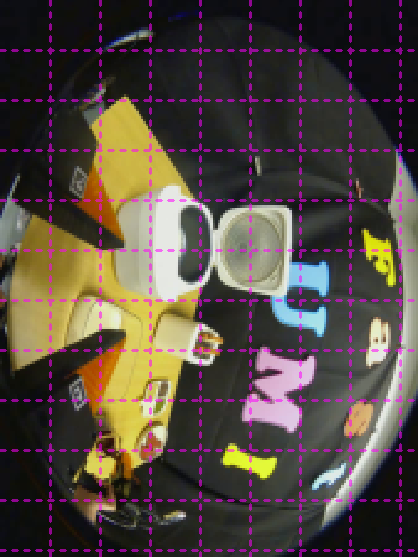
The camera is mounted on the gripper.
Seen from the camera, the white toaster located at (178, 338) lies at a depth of 51.9cm.
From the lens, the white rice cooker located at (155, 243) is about 29.4cm away.
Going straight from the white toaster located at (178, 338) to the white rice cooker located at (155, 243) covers 32.6cm.
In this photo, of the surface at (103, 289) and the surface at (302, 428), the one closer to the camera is the surface at (103, 289).
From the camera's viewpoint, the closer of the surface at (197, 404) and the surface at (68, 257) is the surface at (68, 257).
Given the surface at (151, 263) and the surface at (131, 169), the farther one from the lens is the surface at (131, 169).
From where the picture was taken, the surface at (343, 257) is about 65.6cm away.
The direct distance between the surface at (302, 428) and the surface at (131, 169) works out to 115.8cm.
